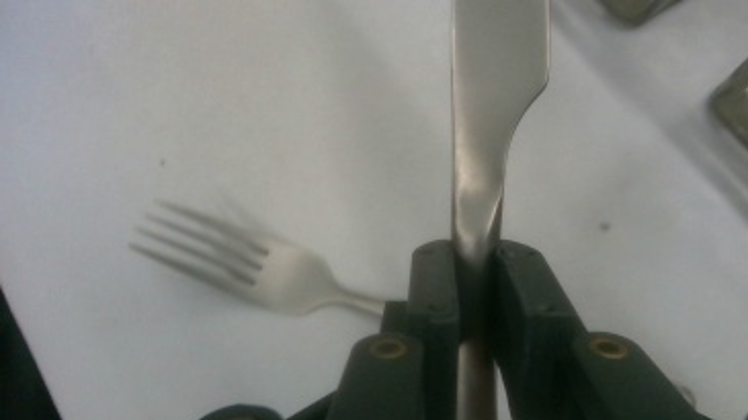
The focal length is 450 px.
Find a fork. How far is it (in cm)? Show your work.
Location: (251, 263)
Opposite edges: (247, 300), (274, 233)
Span in pixels = √((274 - 247)² + (300 - 233)²) = 72 px
Physical span ≈ 2.6 cm
Depth = focal length · physical span / span in pixels = 450 · 2.6 / 72 = 16.2 cm
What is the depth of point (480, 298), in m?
0.09
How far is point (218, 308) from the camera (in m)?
0.16
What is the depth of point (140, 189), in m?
0.17
